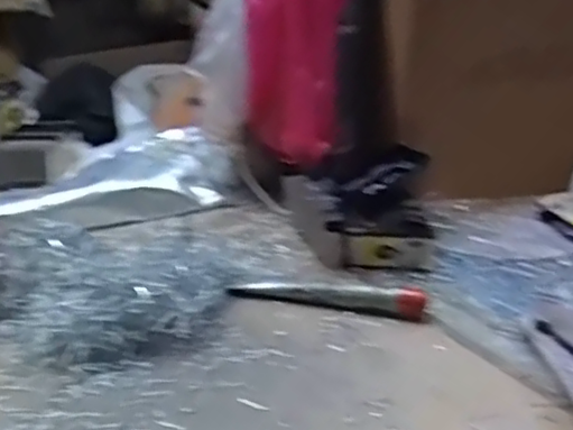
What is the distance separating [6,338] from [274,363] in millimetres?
278

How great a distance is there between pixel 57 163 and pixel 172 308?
1.416 ft

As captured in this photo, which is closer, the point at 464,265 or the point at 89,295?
the point at 89,295

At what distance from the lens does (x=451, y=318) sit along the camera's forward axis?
2.413 feet

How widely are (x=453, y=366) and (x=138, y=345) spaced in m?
0.293

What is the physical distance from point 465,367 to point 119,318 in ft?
1.069

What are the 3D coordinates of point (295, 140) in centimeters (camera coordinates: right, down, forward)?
(0.6, -8.5, 86.8)

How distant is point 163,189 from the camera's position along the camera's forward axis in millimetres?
920

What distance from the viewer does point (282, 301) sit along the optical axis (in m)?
0.755

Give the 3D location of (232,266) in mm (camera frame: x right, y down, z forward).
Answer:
(-62, 59, 796)

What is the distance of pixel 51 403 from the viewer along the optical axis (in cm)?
61.6

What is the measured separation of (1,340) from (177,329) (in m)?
0.188

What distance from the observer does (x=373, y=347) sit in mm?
692

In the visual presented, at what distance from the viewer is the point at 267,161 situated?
97.9 centimetres

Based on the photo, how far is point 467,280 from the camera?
79.9cm

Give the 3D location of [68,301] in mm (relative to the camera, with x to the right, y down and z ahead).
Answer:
(-220, 87, 682)

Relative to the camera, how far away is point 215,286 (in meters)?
0.737

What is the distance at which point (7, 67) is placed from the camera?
89.84 inches

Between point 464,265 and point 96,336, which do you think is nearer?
point 96,336

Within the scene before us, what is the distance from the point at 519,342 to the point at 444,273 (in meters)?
0.137
